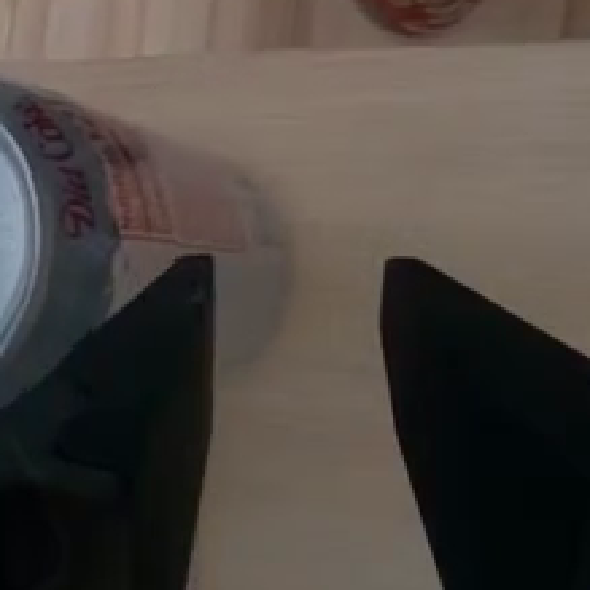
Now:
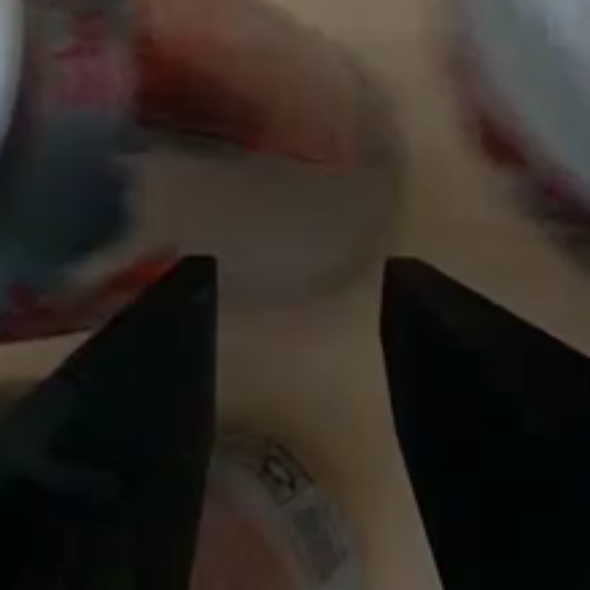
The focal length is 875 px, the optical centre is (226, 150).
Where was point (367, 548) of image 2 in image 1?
[208, 540]
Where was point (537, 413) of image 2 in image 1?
on the gripper
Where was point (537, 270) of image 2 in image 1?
[336, 321]
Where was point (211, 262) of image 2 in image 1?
on the gripper
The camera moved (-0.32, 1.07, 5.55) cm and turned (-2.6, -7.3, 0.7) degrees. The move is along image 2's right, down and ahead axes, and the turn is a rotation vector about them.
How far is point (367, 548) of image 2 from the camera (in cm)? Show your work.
Same point in image 1: (208, 540)
Lens distortion: small
Corrected for the turn = (208, 540) rotated by (2.6, 7.3, -0.7) degrees = (324, 495)
Shift in y = 495 - 548 = -53 px
Pixels from centre = 495 - 150 = 345 px
Depth = (focal length * move down - pixels from centre * move ahead) / shift = (875 * 1.07 - 345 * 5.55) / (-53) = (936.25 - 1914.75) / (-53) = -978.5 / (-53) = 18.5 cm
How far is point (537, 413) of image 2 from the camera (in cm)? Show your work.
Same point in image 1: it moves with the camera, so can't triangulate
Depth by eye: about 6.7 cm
